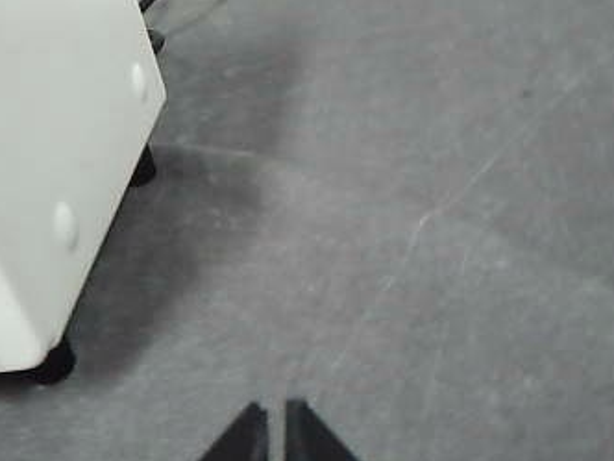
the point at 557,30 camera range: 19.4 inches
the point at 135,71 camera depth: 15.8 inches
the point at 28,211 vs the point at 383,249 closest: the point at 28,211
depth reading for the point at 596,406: 10.4 inches
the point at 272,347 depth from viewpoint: 12.3 inches
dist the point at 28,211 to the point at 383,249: 5.8 inches
